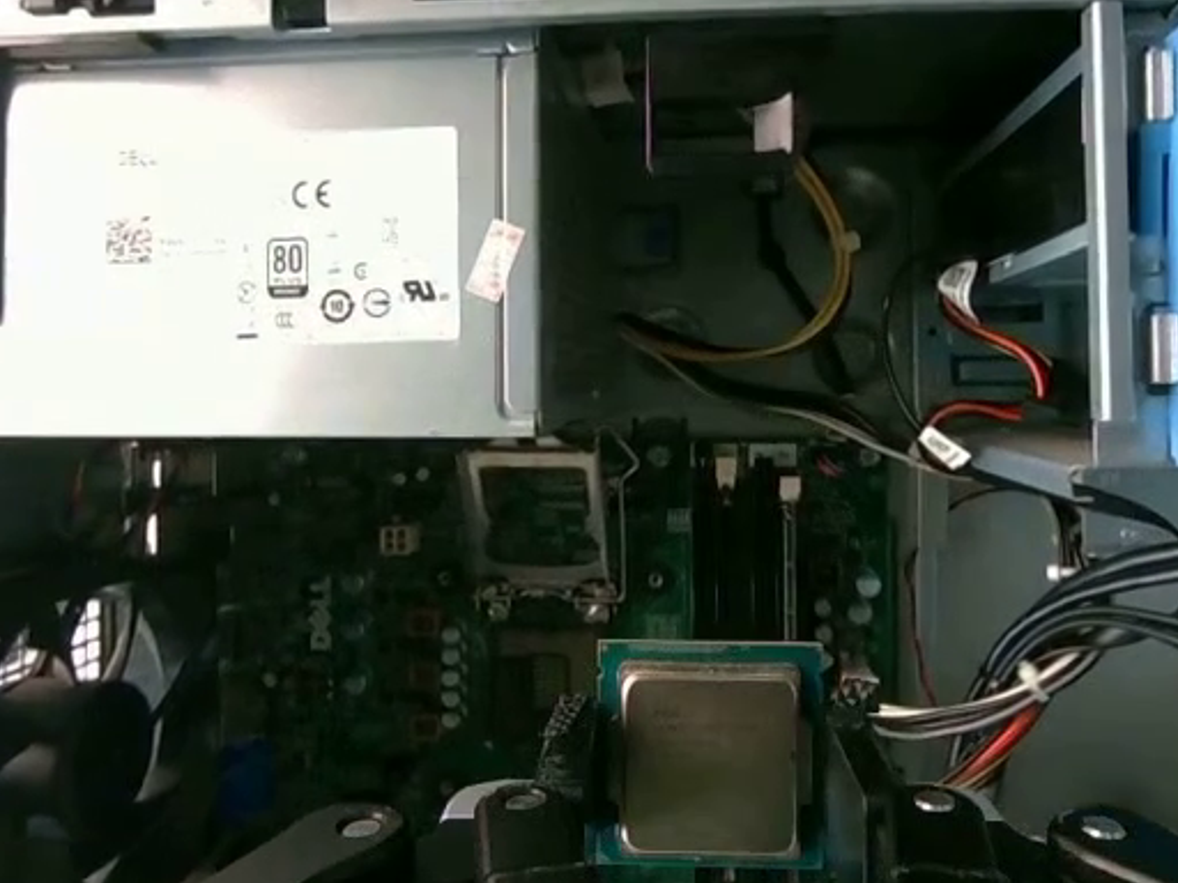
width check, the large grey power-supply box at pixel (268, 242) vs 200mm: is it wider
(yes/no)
No.
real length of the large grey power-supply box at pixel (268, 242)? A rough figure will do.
About 114mm.
